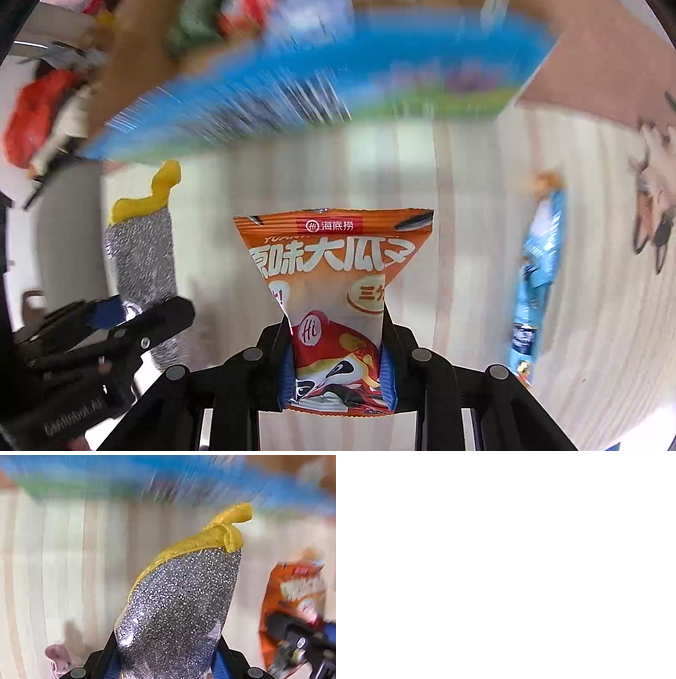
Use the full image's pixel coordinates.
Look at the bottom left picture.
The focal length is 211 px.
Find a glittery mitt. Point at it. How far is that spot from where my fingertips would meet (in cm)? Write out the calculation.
Where the fingertips would meet: at (164, 632), depth ≈ 13.1 cm
Glittery mitt: at (177, 619), depth ≈ 8.7 cm
Forward = object depth - fingertip depth = 8.7 - 13.1 = -4.4 cm
Right of the fingertips ≈ 0.5 cm
Down from the fingertips ≈ -1.7 cm
Distance = √(forward² + right² + down²) = √((-4.4)² + 0.5² + (-1.7)²) = 4.7 cm
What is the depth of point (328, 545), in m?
0.30
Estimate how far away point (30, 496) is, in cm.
17.3
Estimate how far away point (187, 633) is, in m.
0.09
